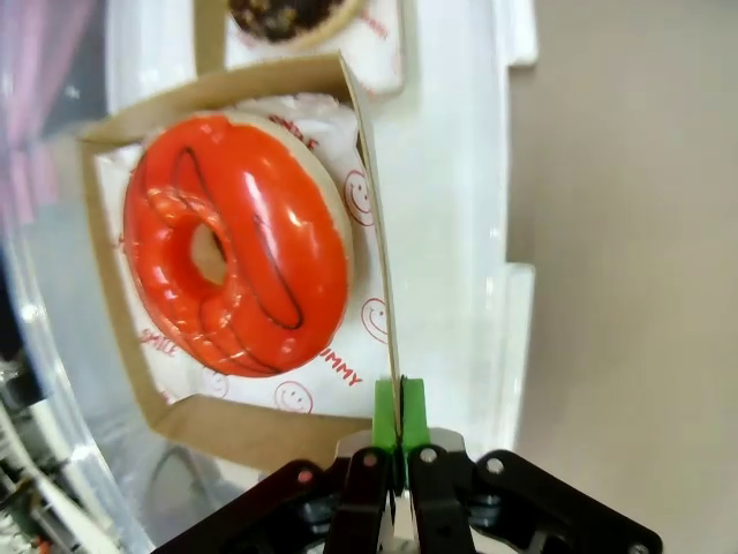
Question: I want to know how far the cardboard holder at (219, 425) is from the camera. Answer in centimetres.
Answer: About 17.2 centimeters

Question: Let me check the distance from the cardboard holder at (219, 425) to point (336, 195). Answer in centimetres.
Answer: About 11.8 centimeters

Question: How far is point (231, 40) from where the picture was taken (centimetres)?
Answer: About 23.1 centimeters

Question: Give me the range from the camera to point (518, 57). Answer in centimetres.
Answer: About 16.7 centimeters

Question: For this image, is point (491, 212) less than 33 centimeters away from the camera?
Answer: Yes

